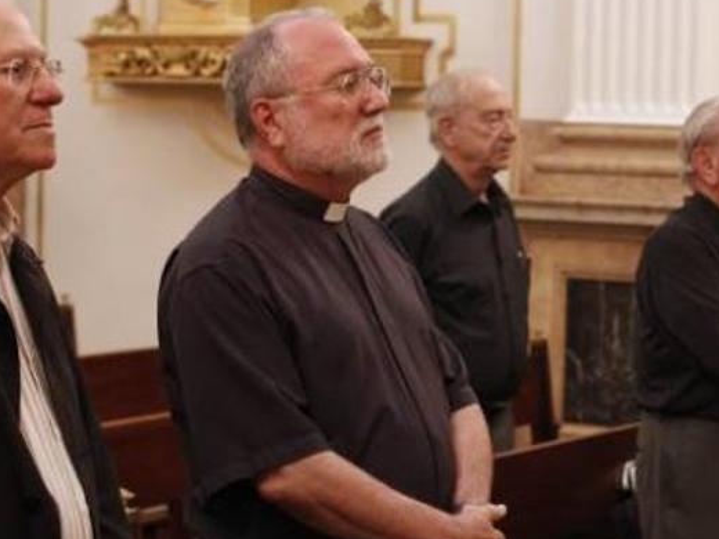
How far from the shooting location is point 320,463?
346 cm

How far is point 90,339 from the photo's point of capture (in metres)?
9.40

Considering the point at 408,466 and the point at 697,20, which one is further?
the point at 697,20

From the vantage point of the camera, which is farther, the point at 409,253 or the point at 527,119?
the point at 527,119

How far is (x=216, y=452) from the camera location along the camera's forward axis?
11.6 ft

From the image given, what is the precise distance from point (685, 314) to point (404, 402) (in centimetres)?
146

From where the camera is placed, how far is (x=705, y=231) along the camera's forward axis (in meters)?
5.03

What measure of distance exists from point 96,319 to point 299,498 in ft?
19.6

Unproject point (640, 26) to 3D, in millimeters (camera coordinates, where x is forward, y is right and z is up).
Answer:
(7847, 1020, 880)

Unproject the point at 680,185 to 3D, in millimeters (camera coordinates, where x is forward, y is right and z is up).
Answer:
(7709, 1145, 298)

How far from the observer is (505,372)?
616 cm

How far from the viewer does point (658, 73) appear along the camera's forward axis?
7.82 m

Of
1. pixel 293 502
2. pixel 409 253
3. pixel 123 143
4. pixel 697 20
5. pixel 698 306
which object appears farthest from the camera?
pixel 123 143

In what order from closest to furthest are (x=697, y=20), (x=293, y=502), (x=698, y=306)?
(x=293, y=502), (x=698, y=306), (x=697, y=20)

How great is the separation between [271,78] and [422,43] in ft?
15.1

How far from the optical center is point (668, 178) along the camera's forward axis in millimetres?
7749

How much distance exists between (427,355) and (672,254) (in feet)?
4.38

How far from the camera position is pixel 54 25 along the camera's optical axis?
9401 millimetres

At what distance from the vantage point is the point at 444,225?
246 inches

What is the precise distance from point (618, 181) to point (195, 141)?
6.69ft

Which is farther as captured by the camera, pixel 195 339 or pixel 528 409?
pixel 528 409

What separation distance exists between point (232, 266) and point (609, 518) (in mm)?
2606

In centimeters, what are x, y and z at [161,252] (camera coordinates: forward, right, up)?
(917, -84, 7)
